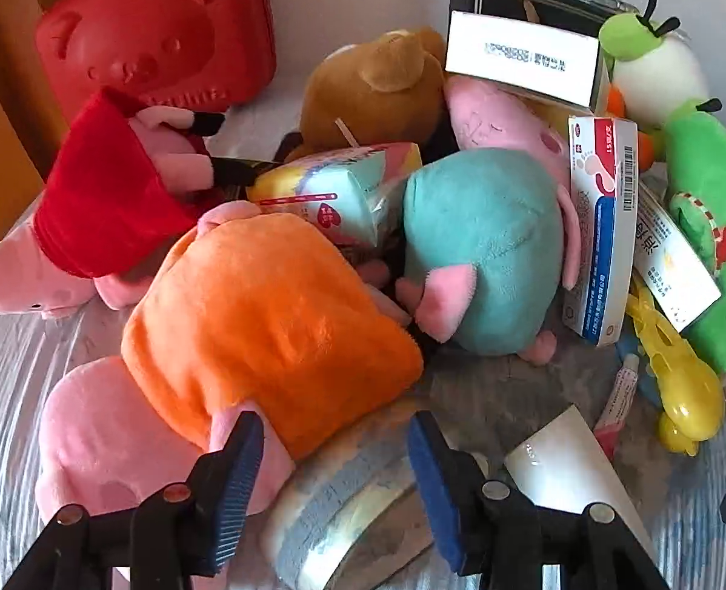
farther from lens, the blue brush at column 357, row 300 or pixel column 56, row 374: No blue brush in view
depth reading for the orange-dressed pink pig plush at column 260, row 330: 12.2 centimetres
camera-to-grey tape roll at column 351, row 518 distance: 10.2 centimetres
